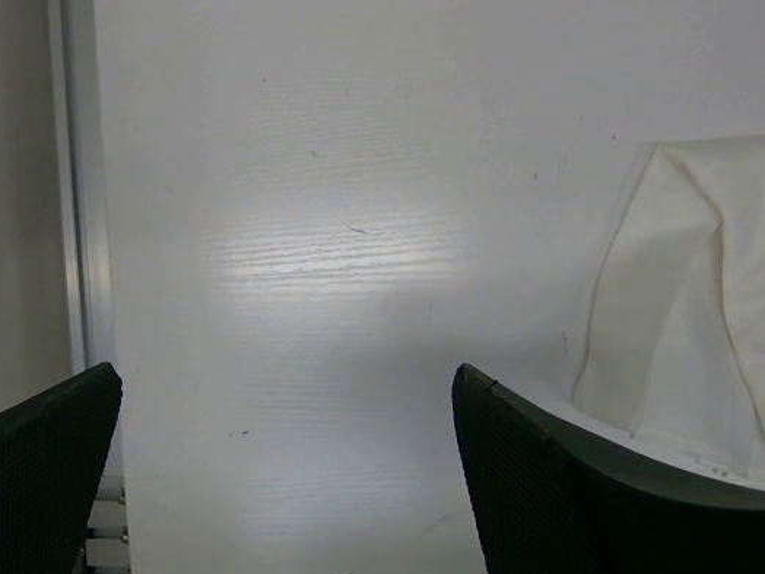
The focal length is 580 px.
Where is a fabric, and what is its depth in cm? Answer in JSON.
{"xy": [676, 374], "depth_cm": 34.3}
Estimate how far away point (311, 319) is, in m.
0.380
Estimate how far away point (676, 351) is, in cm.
34.3
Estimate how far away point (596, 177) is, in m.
0.348
